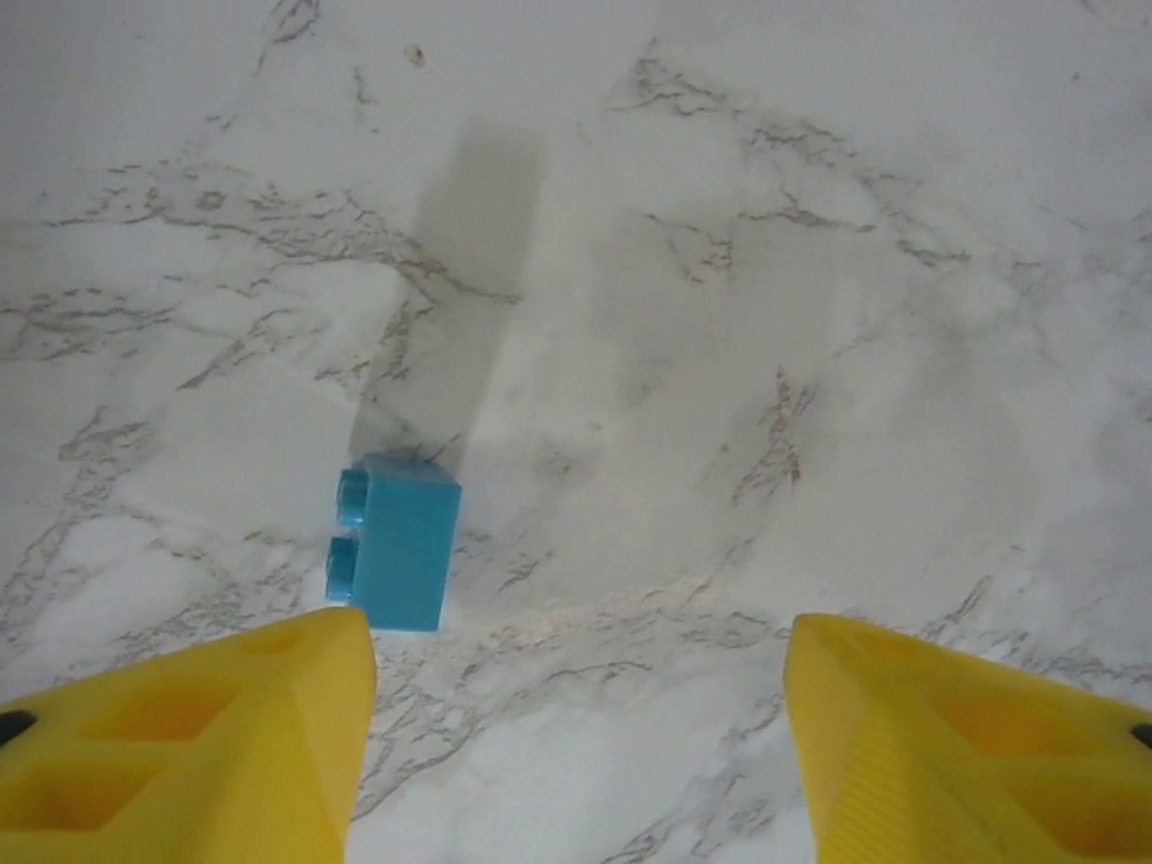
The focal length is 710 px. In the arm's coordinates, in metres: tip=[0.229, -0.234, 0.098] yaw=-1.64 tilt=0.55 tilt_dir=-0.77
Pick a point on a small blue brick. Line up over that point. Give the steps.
Small blue brick: at (398, 504)
Spot straight below the gripper: (452, 512)
Gap right in the picture ≈ -0.017 m
Gap up in the picture ≈ 0.009 m
Picture right, in the arm's axes = (cos(yaw), sin(yaw)) = (cos(-1.64), sin(-1.64)) = (-0.069, -0.998)
Picture up, in the arm's axes = (-sin(yaw), cos(yaw)) = (0.998, -0.069)
Move = gap right * picture right + gap up * picture up = -0.017 * (-0.069, -0.998) + 0.009 * (0.998, -0.069) = (0.010, 0.016) m
Goal = tip + move = (0.229, -0.234) + (0.010, 0.016) = (0.239, -0.218) m
Distance to move = sqrt(0.010^2 + 0.016^2) = 0.019 m
Lined up before moving (within 0.02 m)? 0.019 < 0.02, so yes
